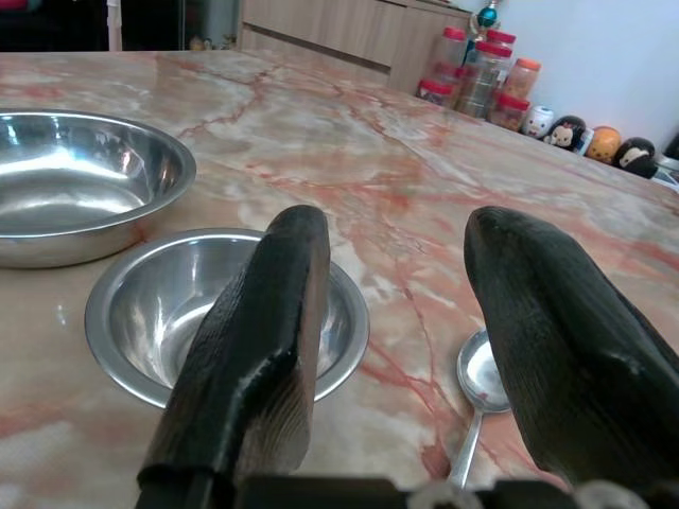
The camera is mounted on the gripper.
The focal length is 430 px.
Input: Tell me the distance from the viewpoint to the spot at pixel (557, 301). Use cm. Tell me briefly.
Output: Estimated at 6.3 centimetres.
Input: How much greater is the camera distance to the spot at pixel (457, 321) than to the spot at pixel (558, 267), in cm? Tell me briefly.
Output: Roughly 20.6 centimetres farther from the camera.
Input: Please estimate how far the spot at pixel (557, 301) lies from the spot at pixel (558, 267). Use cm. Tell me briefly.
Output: I'd say 0.7 centimetres.
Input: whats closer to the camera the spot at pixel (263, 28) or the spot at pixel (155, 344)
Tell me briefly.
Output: I'd say the spot at pixel (155, 344).
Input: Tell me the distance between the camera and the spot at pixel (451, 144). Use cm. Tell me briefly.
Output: I'd estimate 61.3 centimetres.
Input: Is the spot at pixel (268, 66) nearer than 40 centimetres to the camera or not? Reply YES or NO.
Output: NO
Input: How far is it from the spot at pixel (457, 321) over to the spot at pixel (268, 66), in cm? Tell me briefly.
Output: Looks like 68.1 centimetres.
